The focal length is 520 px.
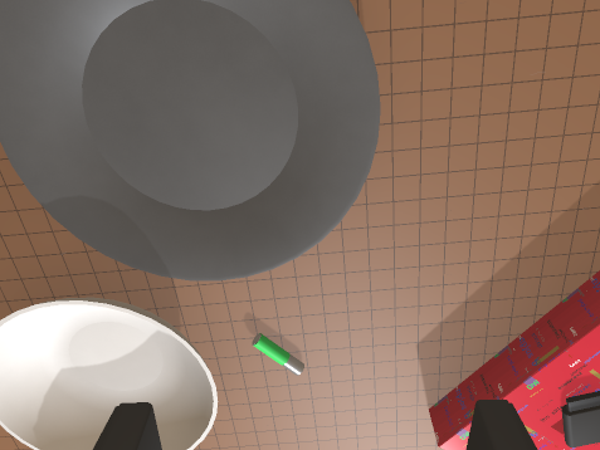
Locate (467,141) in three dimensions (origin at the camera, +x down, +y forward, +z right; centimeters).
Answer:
(-5.0, 31.0, 10.0)

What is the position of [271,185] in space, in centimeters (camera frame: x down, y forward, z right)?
(-2.4, 32.1, -1.8)

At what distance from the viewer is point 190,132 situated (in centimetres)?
30.6

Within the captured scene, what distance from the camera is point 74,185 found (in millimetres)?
315

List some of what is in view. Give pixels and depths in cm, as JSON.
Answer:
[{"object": "battery", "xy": [278, 353], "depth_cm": 37.9}, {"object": "box", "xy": [583, 362], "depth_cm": 34.2}, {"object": "plate", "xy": [183, 101], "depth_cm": 29.7}, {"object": "plug", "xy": [589, 419], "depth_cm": 35.4}, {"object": "bowl", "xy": [88, 373], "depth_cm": 39.7}]

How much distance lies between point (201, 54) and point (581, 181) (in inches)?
9.47

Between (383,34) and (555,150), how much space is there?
127 millimetres

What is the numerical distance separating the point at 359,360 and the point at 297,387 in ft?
0.183

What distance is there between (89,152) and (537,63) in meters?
0.260

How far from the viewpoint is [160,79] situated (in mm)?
292

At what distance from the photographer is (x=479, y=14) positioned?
27.7cm

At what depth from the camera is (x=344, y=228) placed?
0.339m

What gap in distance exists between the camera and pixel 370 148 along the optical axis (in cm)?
29.6

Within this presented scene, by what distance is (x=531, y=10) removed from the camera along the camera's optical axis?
276 millimetres

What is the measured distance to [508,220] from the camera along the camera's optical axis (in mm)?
335
